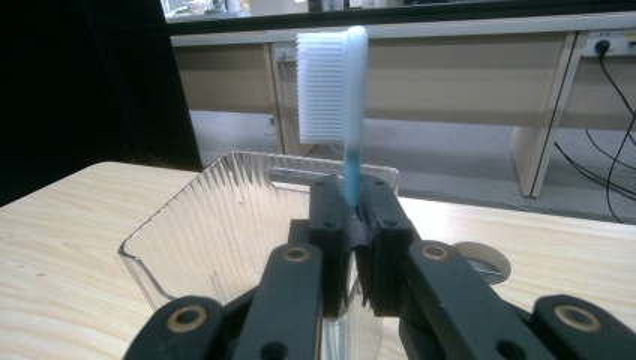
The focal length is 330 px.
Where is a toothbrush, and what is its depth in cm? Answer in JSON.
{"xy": [330, 51], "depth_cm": 9.0}
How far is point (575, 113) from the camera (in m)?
1.184
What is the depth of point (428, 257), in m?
0.069
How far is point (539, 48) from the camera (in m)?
1.133
